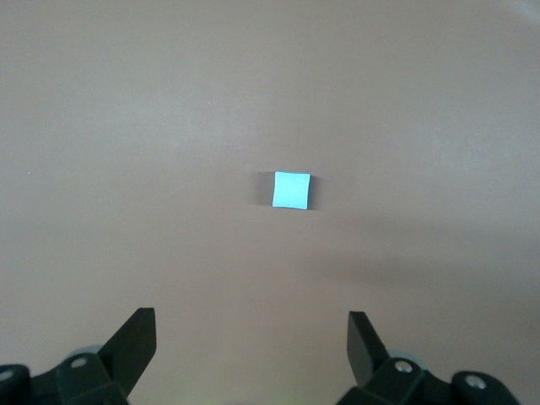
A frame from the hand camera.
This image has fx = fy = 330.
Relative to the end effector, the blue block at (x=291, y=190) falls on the right.
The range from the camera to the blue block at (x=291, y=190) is 562 mm.
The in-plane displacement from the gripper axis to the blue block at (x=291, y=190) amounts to 42 mm right and 54 mm up.
